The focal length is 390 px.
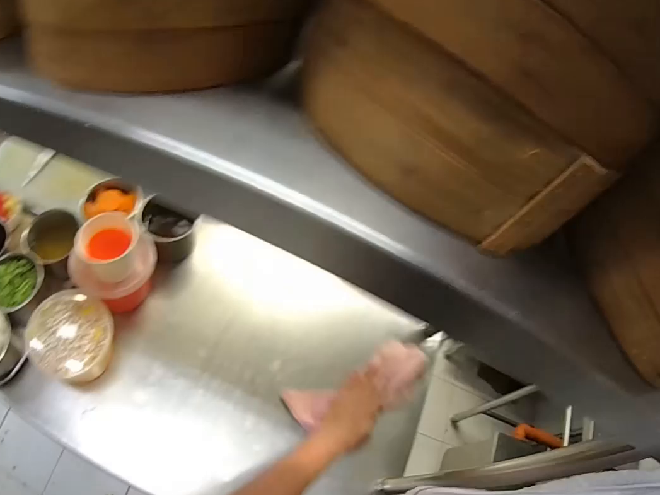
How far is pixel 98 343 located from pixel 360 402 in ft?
1.427

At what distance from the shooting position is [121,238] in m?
0.520

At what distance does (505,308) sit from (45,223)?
0.703 m

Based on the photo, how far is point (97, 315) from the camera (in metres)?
0.509

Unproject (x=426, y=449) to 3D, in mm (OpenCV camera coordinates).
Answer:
(444, 851, 1477)

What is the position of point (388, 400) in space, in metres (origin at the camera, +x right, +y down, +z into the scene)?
(0.113, 0.275, 0.667)

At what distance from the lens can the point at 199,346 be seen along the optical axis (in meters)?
0.623

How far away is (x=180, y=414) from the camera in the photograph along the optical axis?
54.3 centimetres

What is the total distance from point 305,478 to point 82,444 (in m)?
0.363

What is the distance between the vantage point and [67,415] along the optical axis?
478 millimetres

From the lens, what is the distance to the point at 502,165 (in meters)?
0.122

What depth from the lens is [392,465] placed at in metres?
0.600

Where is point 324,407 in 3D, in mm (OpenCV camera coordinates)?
(-5, 269, 618)

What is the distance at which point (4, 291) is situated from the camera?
0.466 metres

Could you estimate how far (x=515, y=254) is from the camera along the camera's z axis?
0.225 meters
